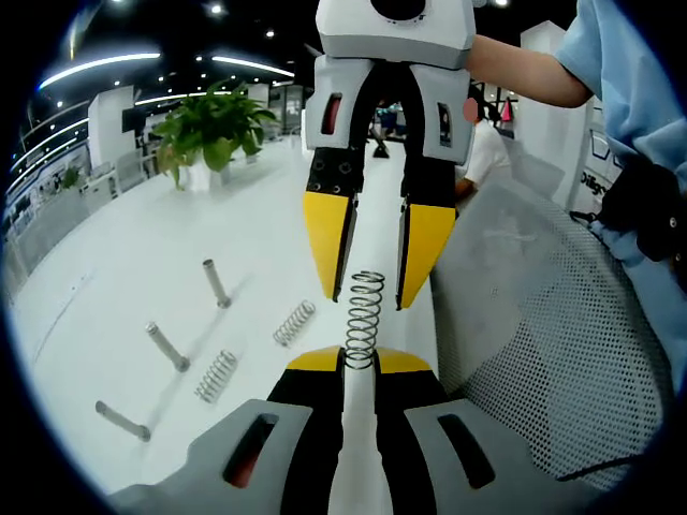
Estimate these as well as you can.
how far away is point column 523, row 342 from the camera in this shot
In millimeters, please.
147 mm
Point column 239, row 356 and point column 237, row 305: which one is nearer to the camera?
Point column 239, row 356
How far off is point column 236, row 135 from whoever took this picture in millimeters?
483 mm
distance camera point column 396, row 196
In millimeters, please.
523 mm
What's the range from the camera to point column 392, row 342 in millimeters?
199 mm
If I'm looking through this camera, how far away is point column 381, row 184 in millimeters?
601 mm
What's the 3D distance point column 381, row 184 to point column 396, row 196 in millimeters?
98 mm
